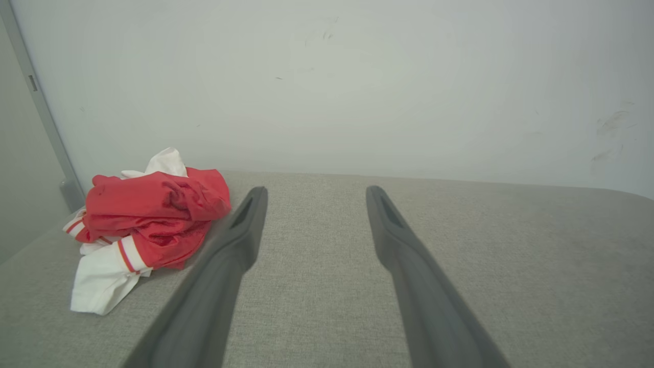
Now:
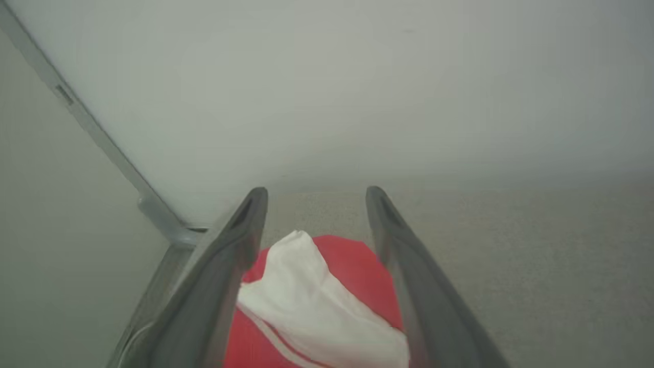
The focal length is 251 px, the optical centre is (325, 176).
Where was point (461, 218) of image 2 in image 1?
[293, 173]
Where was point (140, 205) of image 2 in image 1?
[61, 188]
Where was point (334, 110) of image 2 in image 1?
[232, 116]
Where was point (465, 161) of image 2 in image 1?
[321, 160]
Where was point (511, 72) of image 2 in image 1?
[336, 101]
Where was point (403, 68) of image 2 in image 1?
[274, 92]
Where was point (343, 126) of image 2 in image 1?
[238, 128]
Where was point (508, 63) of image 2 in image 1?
[334, 95]
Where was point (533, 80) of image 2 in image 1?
[349, 107]
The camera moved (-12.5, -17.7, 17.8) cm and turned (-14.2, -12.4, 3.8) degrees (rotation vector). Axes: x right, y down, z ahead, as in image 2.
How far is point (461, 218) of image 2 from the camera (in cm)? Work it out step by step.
In image 1: (293, 173)
Lens distortion: small
Without the rotation = (293, 173) rotated by (14.2, 12.4, -3.8) degrees = (345, 110)
Disparity in x = 345 - 461 = -116 px
Pixels from centre = 345 - 325 = 20 px
Depth = (focal length * move right - pixels from centre * move ahead) / disparity = (251 * (-12.5) - 20 * 17.8) / (-116) = (-3137.5 - 356) / (-116) = -3493.5 / (-116) = 30.1 cm
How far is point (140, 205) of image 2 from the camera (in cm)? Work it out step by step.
In image 1: (61, 188)
Lens distortion: too large to triangulate
Estimated depth: about 59.9 cm
